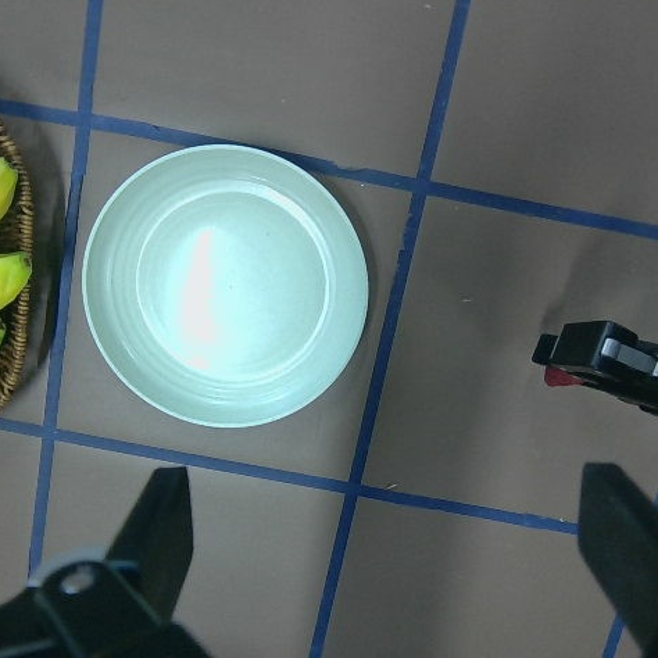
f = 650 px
1. Measure the width of the plate at (225,286) from the image.
A) 4 centimeters
B) 12 centimeters
C) 7 centimeters
D) 20 centimeters
D)
2. How far away from the viewer does the plate at (225,286) sit?
A) 23 centimeters
B) 93 centimeters
C) 46 centimeters
C)
